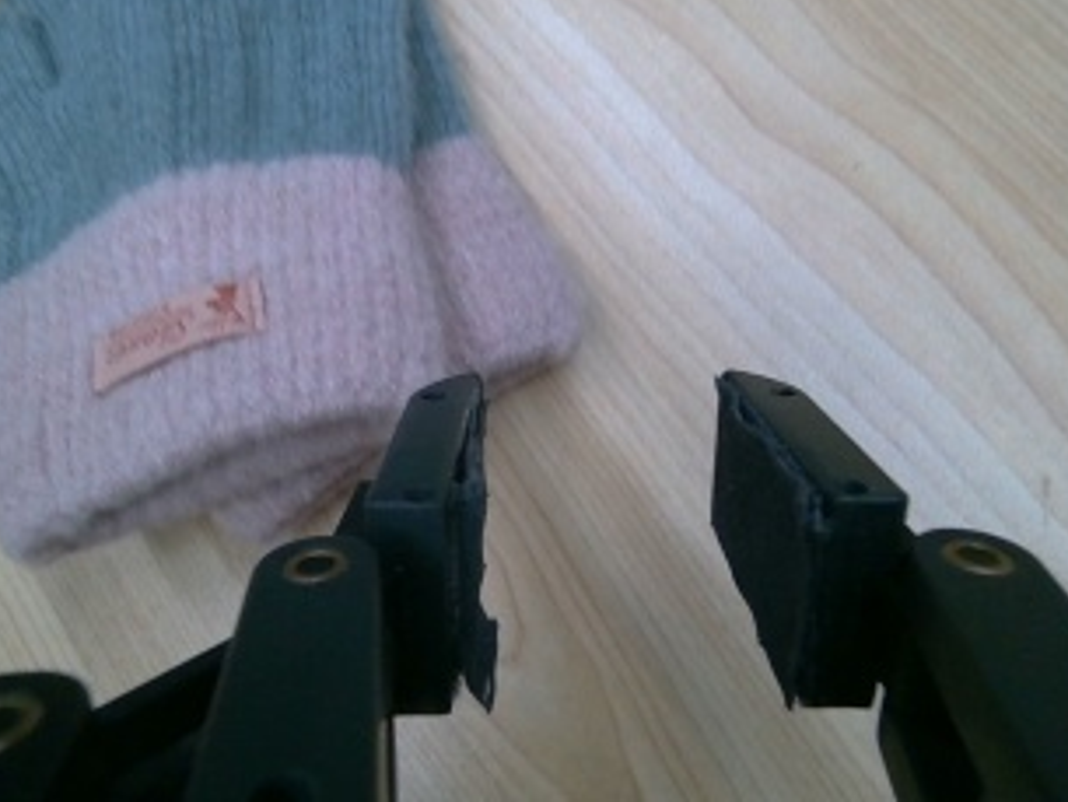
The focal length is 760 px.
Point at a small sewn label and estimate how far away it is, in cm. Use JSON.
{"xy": [215, 313], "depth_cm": 12.2}
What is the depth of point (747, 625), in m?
0.145
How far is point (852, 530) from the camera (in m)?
0.071
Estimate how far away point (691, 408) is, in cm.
15.5
